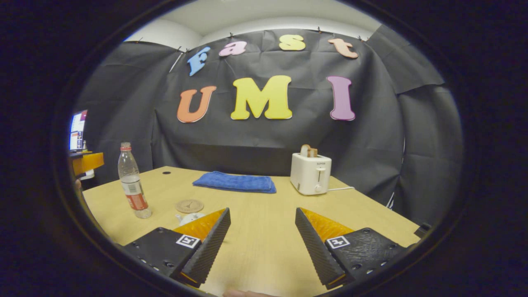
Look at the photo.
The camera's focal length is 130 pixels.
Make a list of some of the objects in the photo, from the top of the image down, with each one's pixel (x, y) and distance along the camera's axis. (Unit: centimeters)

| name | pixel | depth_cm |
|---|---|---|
| colorful letter | [195, 64] | 76.5 |
| colorful letter | [274, 92] | 66.6 |
| colorful letter | [342, 110] | 58.9 |
| colorful letter | [183, 114] | 76.8 |
| white toaster | [309, 176] | 46.9 |
| blue towel | [218, 180] | 56.1 |
| round wooden coaster | [189, 206] | 34.7 |

